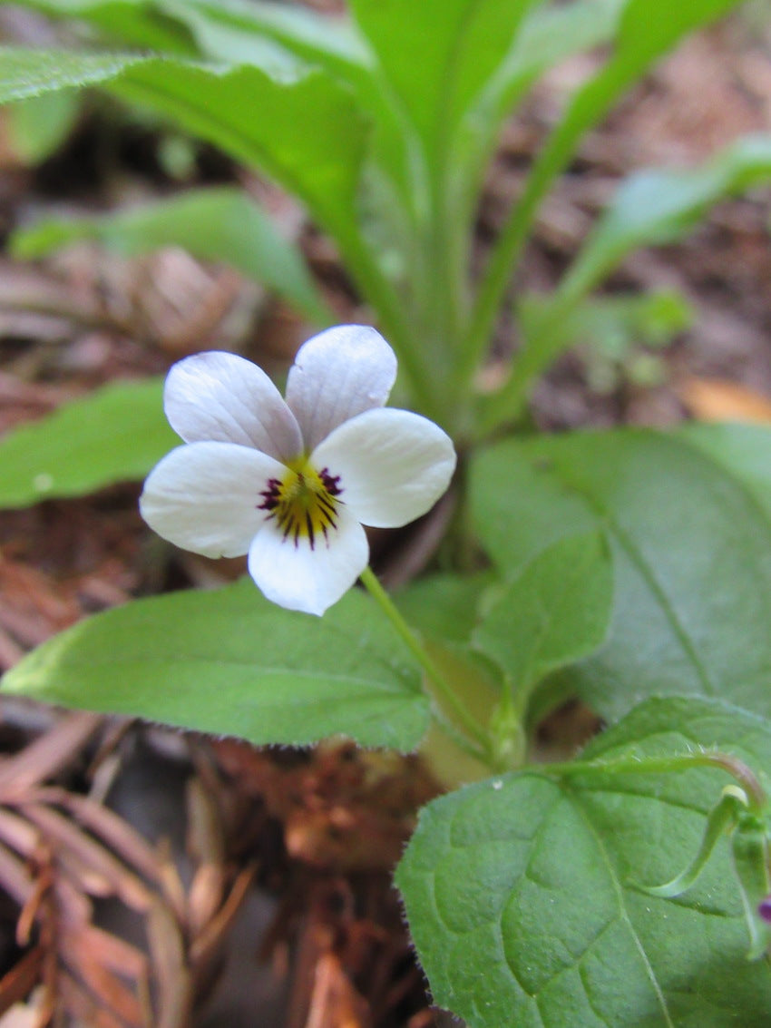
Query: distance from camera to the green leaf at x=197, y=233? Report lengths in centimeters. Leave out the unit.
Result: 13.0
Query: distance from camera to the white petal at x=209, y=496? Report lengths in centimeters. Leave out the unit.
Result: 6.7
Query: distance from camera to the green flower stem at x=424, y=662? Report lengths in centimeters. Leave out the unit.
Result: 7.7
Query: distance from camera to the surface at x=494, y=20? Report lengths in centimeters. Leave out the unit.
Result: 10.8
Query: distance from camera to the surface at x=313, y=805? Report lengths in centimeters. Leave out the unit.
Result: 9.0
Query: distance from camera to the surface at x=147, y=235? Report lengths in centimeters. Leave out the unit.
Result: 13.1
